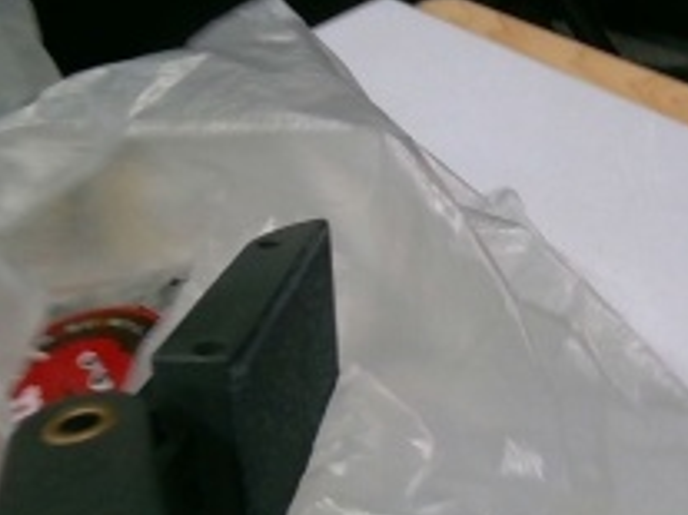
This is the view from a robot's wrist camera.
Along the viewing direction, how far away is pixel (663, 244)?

Along the camera's viewing axis, pixel (663, 244) is 29.2 centimeters out.

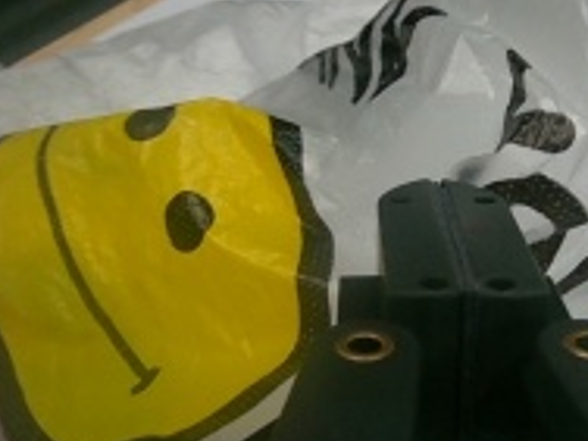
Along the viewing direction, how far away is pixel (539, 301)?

Along the camera's viewing axis, pixel (539, 301) is 8.1 centimeters out.

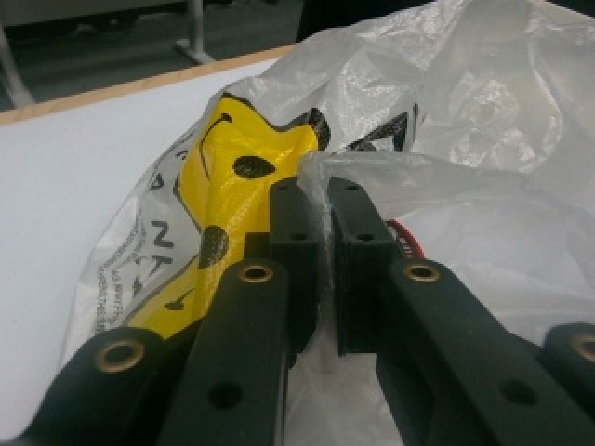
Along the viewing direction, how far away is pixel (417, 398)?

Along the camera's viewing axis, pixel (417, 398) is 6.8 centimeters out.

